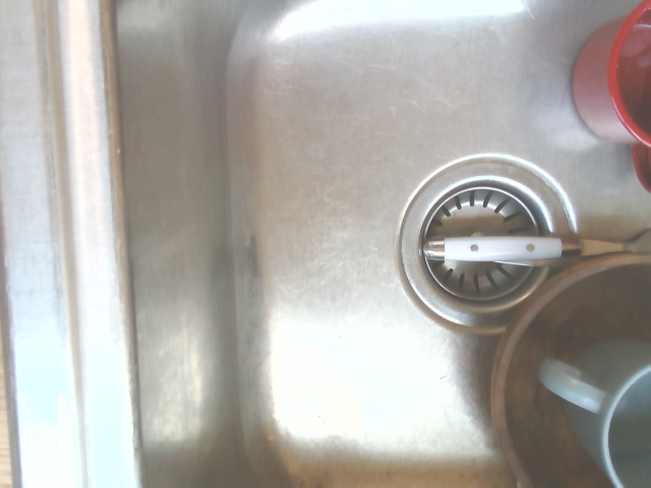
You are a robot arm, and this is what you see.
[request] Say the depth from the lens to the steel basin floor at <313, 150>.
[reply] 41 cm.
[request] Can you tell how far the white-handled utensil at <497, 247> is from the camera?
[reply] 40 cm.
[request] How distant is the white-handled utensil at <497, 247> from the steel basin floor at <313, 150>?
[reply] 14 cm.
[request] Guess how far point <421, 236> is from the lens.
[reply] 41 cm.
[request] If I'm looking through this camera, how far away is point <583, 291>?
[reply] 39 cm.
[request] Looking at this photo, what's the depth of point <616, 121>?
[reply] 37 cm.
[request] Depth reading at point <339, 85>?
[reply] 40 cm.
